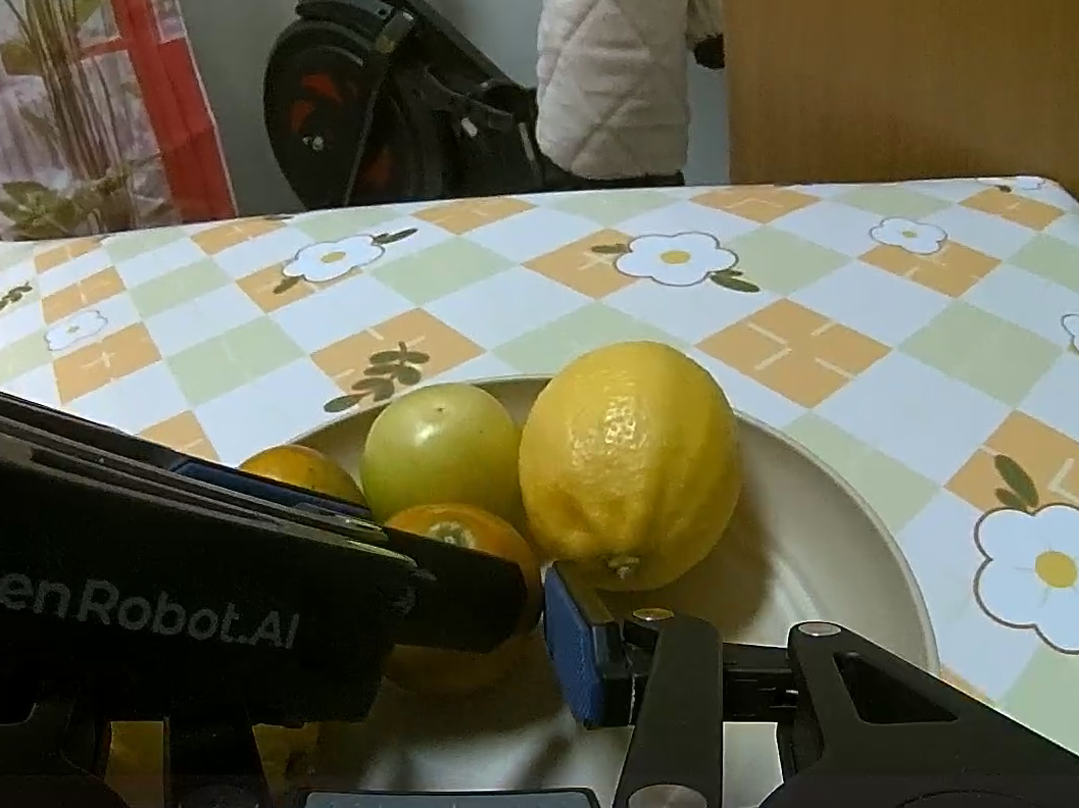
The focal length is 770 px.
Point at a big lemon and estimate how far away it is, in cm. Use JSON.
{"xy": [630, 456], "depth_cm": 15.9}
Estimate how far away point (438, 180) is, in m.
1.229
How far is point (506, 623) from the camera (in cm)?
14.4
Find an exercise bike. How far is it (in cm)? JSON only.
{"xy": [380, 97], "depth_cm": 116.9}
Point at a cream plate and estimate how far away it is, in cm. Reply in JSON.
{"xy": [805, 548], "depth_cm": 17.2}
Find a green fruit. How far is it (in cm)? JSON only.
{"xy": [442, 443], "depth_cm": 19.1}
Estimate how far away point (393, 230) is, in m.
0.422
